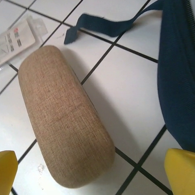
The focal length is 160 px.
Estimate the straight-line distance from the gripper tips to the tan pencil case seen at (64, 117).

It's 5.7 centimetres.

